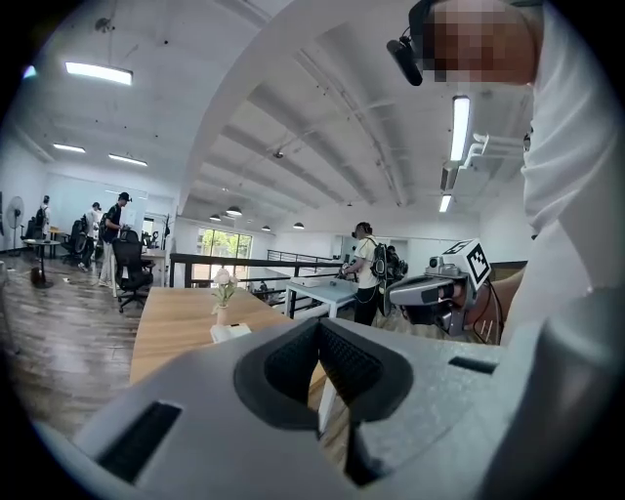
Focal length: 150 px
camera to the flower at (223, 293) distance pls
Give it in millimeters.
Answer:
621
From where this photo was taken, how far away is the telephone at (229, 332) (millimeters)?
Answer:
504
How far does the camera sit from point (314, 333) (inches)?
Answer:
3.8
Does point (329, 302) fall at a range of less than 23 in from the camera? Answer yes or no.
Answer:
No.
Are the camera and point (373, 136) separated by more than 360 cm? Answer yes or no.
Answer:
No.
